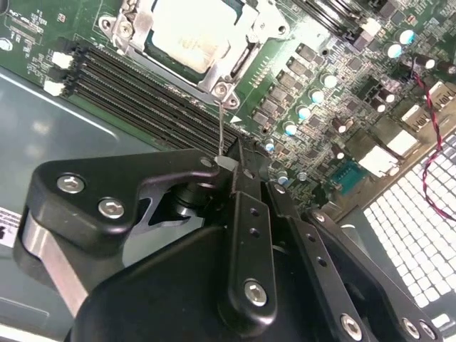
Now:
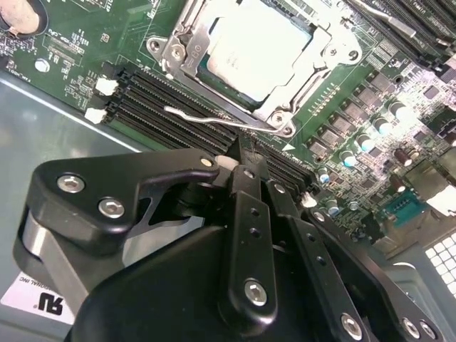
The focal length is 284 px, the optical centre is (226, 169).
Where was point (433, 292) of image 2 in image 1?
[367, 245]
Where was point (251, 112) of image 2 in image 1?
[197, 84]
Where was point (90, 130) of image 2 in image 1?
[52, 104]
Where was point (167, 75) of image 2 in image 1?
[118, 51]
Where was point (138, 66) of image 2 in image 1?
[93, 44]
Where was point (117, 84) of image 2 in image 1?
[72, 58]
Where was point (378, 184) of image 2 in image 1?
[322, 154]
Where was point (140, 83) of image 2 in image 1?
[96, 60]
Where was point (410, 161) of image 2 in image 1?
[343, 127]
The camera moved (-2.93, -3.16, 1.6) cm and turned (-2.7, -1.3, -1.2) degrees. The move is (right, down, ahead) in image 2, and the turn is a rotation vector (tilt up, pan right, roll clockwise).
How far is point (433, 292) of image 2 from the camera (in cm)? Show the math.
In image 1: (367, 245)
Lens distortion: small
With the camera's turn undone = (367, 245) rotated by (2.7, 1.3, 1.2) degrees = (372, 235)
Shift in x = 372 − 433 = -61 px
Pixels from centre = 372 − 226 = 146 px
Depth = (focal length × move right − pixels from centre × move ahead) / shift = (284 × (-2.93) − 146 × 1.6) / (-61) = (-832.12 − 233.6) / (-61) = -1065.72 / (-61) = 17.5 cm
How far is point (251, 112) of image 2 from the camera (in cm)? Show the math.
In image 1: (197, 84)
Lens distortion: small
With the camera's turn undone = (197, 84) rotated by (2.7, 1.3, 1.2) degrees = (205, 69)
Shift in x = 205 − 251 = -46 px
Pixels from centre = 205 − 226 = -21 px
Depth = (focal length × move right − pixels from centre × move ahead) / shift = (284 × (-2.93) − (-21) × 1.6) / (-46) = (-832.12 − (-33.6)) / (-46) = -798.52 / (-46) = 17.4 cm
